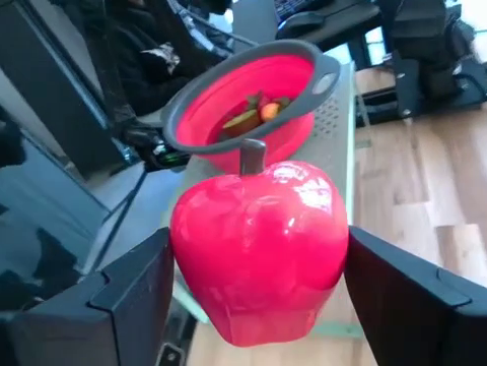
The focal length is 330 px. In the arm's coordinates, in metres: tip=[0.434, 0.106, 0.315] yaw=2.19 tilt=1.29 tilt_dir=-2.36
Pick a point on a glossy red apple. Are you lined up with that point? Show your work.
Glossy red apple: pixel (258, 249)
Spot straight below the gripper: (263, 238)
Gap right in the image ≈ 0.005 m
Gap up in the image ≈ -0.018 m
Image right, in the arm's axes = (cos(yaw), sin(yaw)) = (cos(2.19), sin(2.19)) = (-0.580, 0.814)
Image up, in the arm's axes = (-sin(yaw), cos(yaw)) = (-0.814, -0.580)
Move = gap right · image right + gap up · image up = 0.005 · (-0.580, 0.814) + (-0.018) · (-0.814, -0.580) = (0.012, 0.015) m
Target = tip + move = (0.434, 0.106) + (0.012, 0.015) = (0.446, 0.121) m
Length of the move = √(0.012² + 0.015²) = 0.019 m
Lined up (within 0.02 m)? 0.019 < 0.02, so yes
